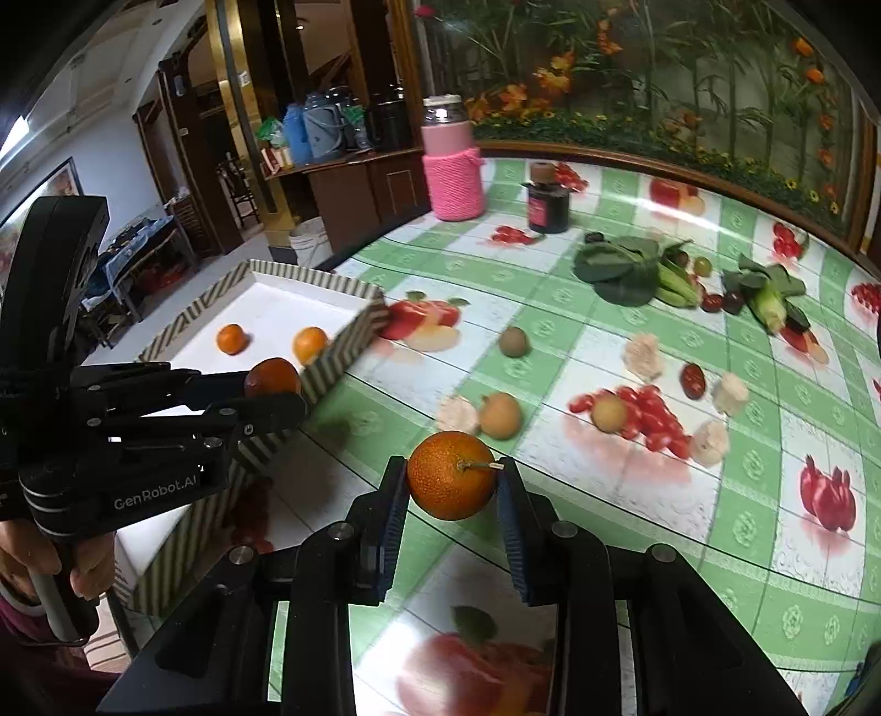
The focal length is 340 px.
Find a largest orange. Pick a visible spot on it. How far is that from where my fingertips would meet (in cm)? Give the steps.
Where the fingertips would meet: pixel (452, 472), depth ≈ 12.9 cm
Largest orange: pixel (451, 491), depth ≈ 10.2 cm
Forward = object depth - fingertip depth = 10.2 - 12.9 = -2.7 cm
Right of the fingertips ≈ -0.1 cm
Down from the fingertips ≈ -0.2 cm
Total distance = sqrt(forward^2 + right^2 + down^2) = sqrt((-2.7)^2 + (-0.1)^2 + (-0.2)^2) = 2.7 cm
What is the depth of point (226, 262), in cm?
268.4
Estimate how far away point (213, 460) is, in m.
0.09
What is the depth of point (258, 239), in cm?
293.2
